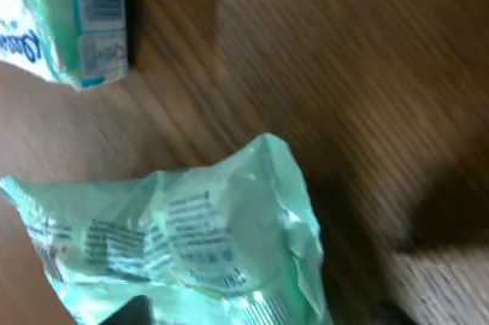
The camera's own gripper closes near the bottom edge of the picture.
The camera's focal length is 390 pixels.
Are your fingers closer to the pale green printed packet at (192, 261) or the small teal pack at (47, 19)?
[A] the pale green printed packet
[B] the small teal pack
[A]
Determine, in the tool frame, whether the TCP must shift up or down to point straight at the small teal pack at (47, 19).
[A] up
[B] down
[A]
